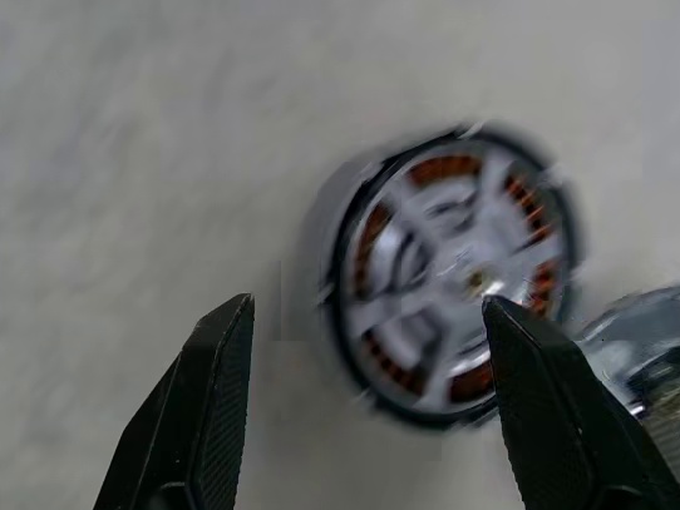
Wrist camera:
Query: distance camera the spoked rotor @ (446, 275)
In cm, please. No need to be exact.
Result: 14
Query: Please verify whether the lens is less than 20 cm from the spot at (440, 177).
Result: Yes.
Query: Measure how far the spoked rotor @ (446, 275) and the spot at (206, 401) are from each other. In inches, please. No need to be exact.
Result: 3
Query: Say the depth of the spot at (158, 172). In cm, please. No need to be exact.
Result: 14
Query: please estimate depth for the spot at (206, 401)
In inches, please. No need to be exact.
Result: 3
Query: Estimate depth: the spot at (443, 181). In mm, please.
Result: 138
